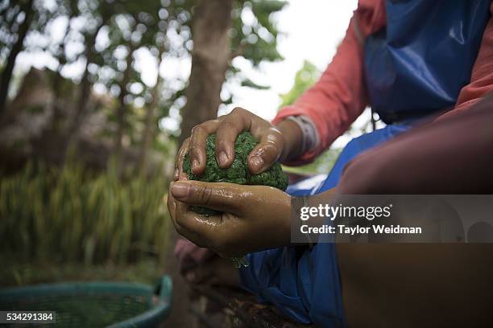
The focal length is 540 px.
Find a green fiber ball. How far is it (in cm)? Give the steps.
Pixel: (235, 168)
Edges: (183, 167), (282, 169)
Apparent size = √((282 − 183)² + (169 − 167)²) = 99 px
True size ≈ 11.0 cm
Depth = focal length × true size ÷ apparent size = 540 × 11.0 ÷ 99 = 60.0 cm
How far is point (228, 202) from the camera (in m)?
0.533
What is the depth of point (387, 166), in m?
0.446
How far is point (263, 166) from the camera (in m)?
0.600
